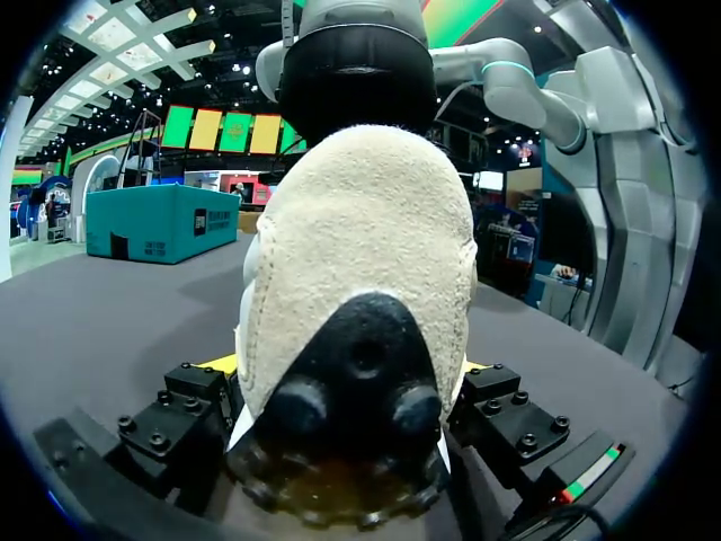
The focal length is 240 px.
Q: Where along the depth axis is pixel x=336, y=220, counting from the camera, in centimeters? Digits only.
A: 6.3
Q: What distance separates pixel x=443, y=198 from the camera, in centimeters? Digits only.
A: 6.5
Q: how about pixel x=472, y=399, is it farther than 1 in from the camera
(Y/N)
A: Y.
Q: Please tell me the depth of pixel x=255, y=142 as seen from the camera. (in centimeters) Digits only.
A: 427.1
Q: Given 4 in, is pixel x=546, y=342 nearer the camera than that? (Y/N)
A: N.
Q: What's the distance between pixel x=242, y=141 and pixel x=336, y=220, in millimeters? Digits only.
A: 5523
